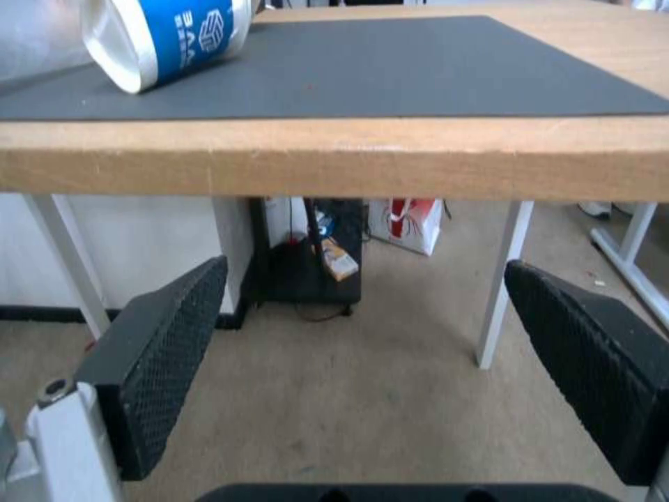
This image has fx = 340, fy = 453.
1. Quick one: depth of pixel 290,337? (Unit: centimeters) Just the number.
109.9
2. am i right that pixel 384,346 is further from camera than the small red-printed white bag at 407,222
No
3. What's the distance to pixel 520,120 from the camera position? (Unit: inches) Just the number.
6.8
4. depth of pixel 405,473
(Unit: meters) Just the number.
0.803
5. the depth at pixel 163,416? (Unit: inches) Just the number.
3.0
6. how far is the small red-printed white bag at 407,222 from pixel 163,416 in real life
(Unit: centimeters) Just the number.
131.7
